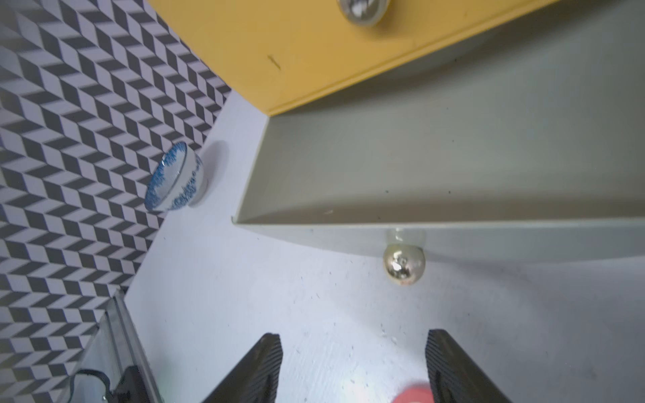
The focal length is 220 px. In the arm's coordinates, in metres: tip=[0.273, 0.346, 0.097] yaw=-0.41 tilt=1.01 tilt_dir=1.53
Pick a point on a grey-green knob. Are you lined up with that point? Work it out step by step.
Grey-green knob: pixel (404, 258)
Going straight down, the gripper lands at: (404, 334)
Gap right in the image ≈ 0.024 m
Gap up in the image ≈ 0.032 m
Image right, in the arm's axes = (cos(yaw), sin(yaw)) = (cos(-0.41), sin(-0.41)) = (0.917, -0.399)
Image up, in the arm's axes = (-sin(yaw), cos(yaw)) = (0.399, 0.917)
Move = gap right × image right + gap up × image up = 0.024 × (0.917, -0.399) + 0.032 × (0.399, 0.917) = (0.035, 0.020) m
Goal = tip + move = (0.273, 0.346) + (0.035, 0.020) = (0.308, 0.366) m
Distance to move = √(0.035² + 0.020²) = 0.040 m
Lined up (within 0.02 m)? 0.040 ≥ 0.02, so no
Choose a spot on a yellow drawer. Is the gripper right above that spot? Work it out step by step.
Yellow drawer: pixel (285, 49)
Going straight down, the gripper lands at: (404, 334)
Gap right in the image ≈ -0.010 m
Gap up in the image ≈ 0.126 m
Image right, in the arm's axes = (cos(yaw), sin(yaw)) = (cos(-0.41), sin(-0.41)) = (0.917, -0.399)
Image up, in the arm's axes = (-sin(yaw), cos(yaw)) = (0.399, 0.917)
Move = gap right × image right + gap up × image up = -0.010 × (0.917, -0.399) + 0.126 × (0.399, 0.917) = (0.041, 0.120) m
Goal = tip + move = (0.273, 0.346) + (0.041, 0.120) = (0.314, 0.466) m
Distance to move = √(0.041² + 0.120²) = 0.127 m
Lined up (within 0.02 m)? 0.127 ≥ 0.02, so no
